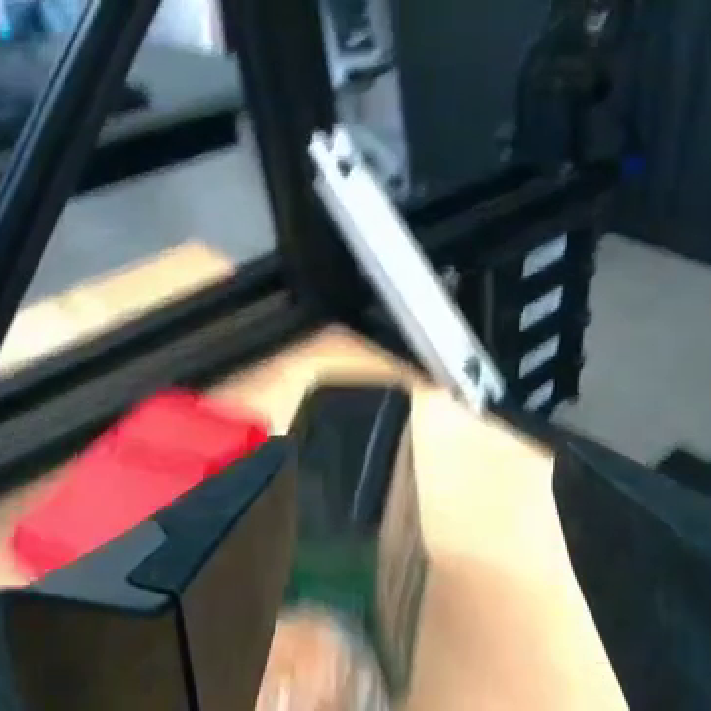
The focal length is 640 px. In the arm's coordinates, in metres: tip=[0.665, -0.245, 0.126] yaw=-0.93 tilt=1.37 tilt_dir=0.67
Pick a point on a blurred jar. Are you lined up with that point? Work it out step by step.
Blurred jar: at (324, 662)
Going straight down, the gripper lands: below the picture
Gap right in the picture: about -0.031 m
Gap up in the picture: about 0.009 m
Picture right, in the arm's axes = (cos(yaw), sin(yaw)) = (cos(-0.93), sin(-0.93)) = (0.598, -0.802)
Picture up, in the arm's axes = (-sin(yaw), cos(yaw)) = (0.802, 0.598)
Move = gap right * picture right + gap up * picture up = -0.031 * (0.598, -0.802) + 0.009 * (0.802, 0.598) = (-0.011, 0.030) m
New position = tip + move = (0.665, -0.245) + (-0.011, 0.030) = (0.654, -0.215) m
Distance to move = sqrt((-0.011)^2 + 0.030^2) = 0.032 m
Lined up (within 0.02 m)? 0.032 >= 0.02, so no
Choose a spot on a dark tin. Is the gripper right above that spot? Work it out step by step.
Dark tin: at (352, 496)
Going straight down, the gripper lands: below the picture
Gap right in the picture: about -0.019 m
Gap up in the picture: about 0.032 m
Picture right, in the arm's axes = (cos(yaw), sin(yaw)) = (cos(-0.93), sin(-0.93)) = (0.598, -0.802)
Picture up, in the arm's axes = (-sin(yaw), cos(yaw)) = (0.802, 0.598)
Move = gap right * picture right + gap up * picture up = -0.019 * (0.598, -0.802) + 0.032 * (0.802, 0.598) = (0.014, 0.034) m
New position = tip + move = (0.665, -0.245) + (0.014, 0.034) = (0.679, -0.211) m
Distance to move = sqrt(0.014^2 + 0.034^2) = 0.037 m
Lined up (within 0.02 m)? 0.037 >= 0.02, so no
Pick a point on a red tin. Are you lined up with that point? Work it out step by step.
Red tin: at (135, 484)
Going straight down, the gripper lands: below the picture
Gap right in the picture: about -0.078 m
Gap up in the picture: about 0.046 m
Picture right, in the arm's axes = (cos(yaw), sin(yaw)) = (cos(-0.93), sin(-0.93)) = (0.598, -0.802)
Picture up, in the arm's axes = (-sin(yaw), cos(yaw)) = (0.802, 0.598)
Move = gap right * picture right + gap up * picture up = -0.078 * (0.598, -0.802) + 0.046 * (0.802, 0.598) = (-0.010, 0.090) m
New position = tip + move = (0.665, -0.245) + (-0.010, 0.090) = (0.655, -0.155) m
Distance to move = sqrt((-0.010)^2 + 0.090^2) = 0.091 m
Lined up (within 0.02 m)? 0.091 >= 0.02, so no
